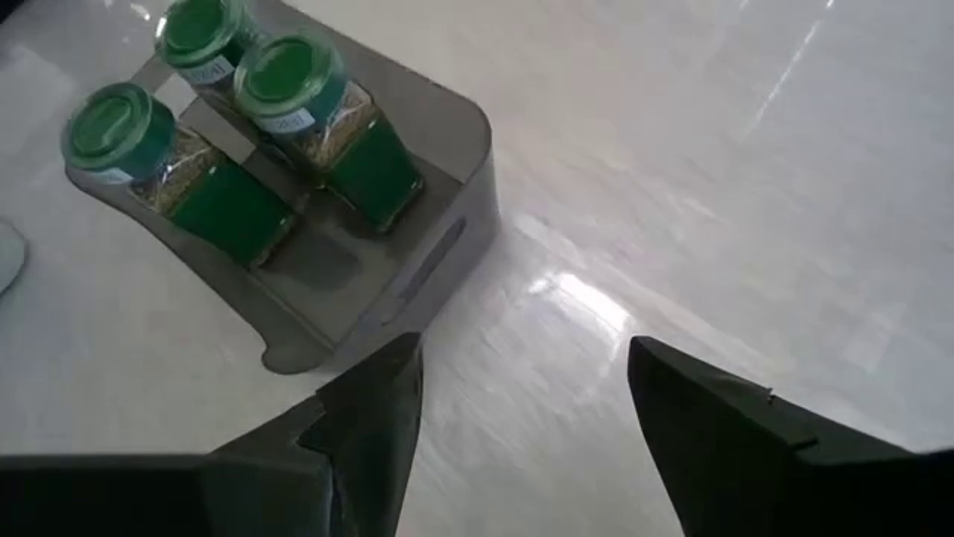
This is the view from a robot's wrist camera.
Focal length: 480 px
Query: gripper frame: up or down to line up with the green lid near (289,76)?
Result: up
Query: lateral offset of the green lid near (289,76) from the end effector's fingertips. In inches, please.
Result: left 3.6 in
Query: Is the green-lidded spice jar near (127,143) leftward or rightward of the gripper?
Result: left
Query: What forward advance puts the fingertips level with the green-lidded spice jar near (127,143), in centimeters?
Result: 11.2 cm
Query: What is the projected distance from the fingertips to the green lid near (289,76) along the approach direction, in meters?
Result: 0.123 m
